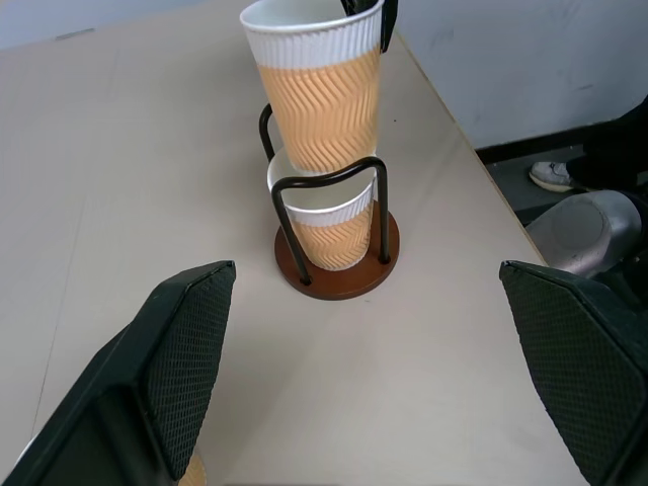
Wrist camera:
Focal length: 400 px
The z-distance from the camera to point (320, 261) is 31.1 cm.
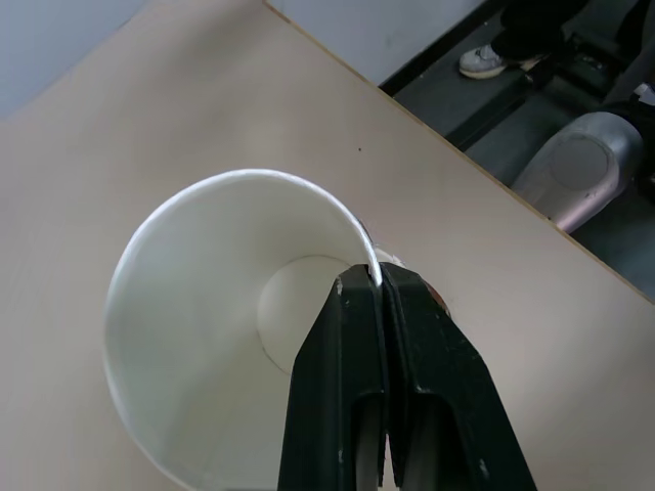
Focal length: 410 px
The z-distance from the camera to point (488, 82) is 106.8 cm.
